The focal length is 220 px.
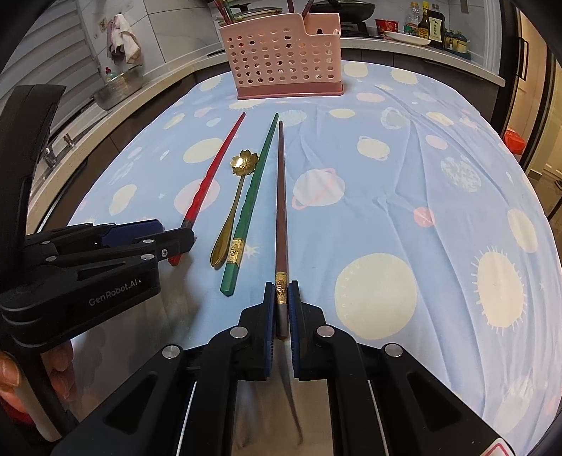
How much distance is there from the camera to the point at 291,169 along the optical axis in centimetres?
19.2

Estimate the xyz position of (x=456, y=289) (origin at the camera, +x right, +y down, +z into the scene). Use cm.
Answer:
(11.4, 3.9, 10.5)

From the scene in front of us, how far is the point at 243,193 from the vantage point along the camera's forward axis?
184mm

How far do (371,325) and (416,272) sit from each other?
0.046m

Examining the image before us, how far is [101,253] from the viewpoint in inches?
2.86

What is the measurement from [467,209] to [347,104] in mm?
217

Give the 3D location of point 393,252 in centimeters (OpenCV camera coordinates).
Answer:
(7.4, 1.5, 13.0)

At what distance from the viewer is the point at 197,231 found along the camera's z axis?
16.8cm

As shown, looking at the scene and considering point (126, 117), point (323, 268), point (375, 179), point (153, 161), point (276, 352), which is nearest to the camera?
point (276, 352)

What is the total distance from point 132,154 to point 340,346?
403mm

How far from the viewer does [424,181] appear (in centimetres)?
16.2

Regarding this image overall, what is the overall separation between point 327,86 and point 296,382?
1.209ft

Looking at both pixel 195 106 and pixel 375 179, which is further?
pixel 195 106

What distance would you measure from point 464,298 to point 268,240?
143 mm

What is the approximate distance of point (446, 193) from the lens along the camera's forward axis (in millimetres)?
150

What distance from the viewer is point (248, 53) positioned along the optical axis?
0.864 ft

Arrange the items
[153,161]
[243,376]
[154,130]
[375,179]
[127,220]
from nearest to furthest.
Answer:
[243,376], [375,179], [127,220], [153,161], [154,130]

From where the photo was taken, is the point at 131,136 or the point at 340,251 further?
the point at 131,136

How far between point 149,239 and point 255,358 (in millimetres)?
91

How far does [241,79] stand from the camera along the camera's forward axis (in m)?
0.309

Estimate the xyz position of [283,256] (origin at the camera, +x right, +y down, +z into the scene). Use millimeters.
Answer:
(2, 18, 139)

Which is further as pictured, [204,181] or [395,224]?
[204,181]

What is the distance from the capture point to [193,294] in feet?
0.443
